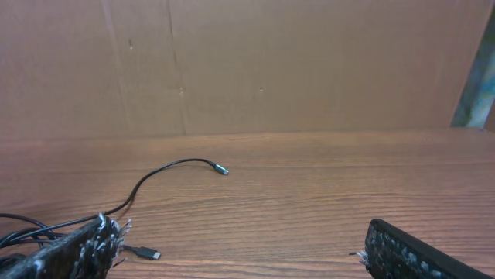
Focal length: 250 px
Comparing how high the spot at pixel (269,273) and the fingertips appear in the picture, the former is lower.
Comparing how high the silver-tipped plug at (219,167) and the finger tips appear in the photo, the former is higher.
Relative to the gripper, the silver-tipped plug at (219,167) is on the left.
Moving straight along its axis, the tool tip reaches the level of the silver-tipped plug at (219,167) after 33.7cm.
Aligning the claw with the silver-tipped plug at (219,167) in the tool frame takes 5.2cm left and 17.7cm down.
